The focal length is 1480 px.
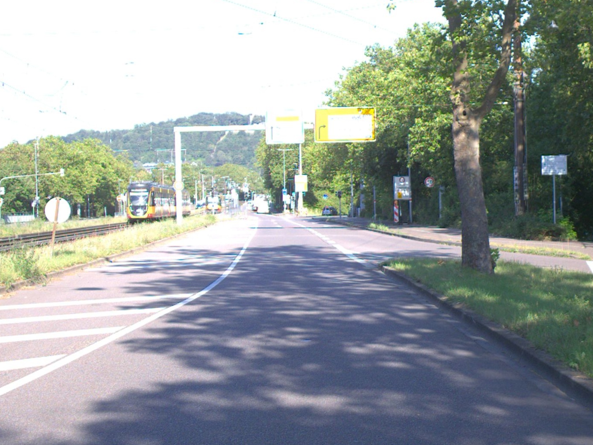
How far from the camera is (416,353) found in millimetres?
15561

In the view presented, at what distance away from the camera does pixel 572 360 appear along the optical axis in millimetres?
13268

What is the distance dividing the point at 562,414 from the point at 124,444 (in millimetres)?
3390

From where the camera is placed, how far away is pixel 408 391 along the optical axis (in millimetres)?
12369

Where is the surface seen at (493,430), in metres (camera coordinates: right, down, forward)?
(1.36, 1.42, 10.22)

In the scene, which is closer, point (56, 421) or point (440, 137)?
point (56, 421)

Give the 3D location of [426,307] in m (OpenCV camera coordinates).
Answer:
(1.96, 1.28, 22.25)

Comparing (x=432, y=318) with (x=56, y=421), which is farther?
(x=432, y=318)

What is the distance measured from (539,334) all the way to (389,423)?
4947 mm

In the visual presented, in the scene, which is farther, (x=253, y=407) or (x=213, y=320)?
(x=213, y=320)

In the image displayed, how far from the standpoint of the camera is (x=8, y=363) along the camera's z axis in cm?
1439

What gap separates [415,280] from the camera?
29.0 m

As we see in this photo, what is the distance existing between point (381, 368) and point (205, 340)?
10.9 ft

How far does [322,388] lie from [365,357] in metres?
2.73

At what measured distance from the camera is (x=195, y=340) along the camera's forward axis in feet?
55.6

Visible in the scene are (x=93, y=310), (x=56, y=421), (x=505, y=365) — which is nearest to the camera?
(x=56, y=421)

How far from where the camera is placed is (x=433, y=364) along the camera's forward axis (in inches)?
568

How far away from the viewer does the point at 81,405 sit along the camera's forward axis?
11392 millimetres

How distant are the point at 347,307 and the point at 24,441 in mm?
13161

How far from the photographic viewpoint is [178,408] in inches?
437

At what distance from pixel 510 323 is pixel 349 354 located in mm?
2702

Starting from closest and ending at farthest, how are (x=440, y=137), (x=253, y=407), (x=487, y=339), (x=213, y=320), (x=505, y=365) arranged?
(x=253, y=407) < (x=505, y=365) < (x=487, y=339) < (x=213, y=320) < (x=440, y=137)

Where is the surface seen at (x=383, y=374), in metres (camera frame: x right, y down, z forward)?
(0.80, 1.38, 13.59)
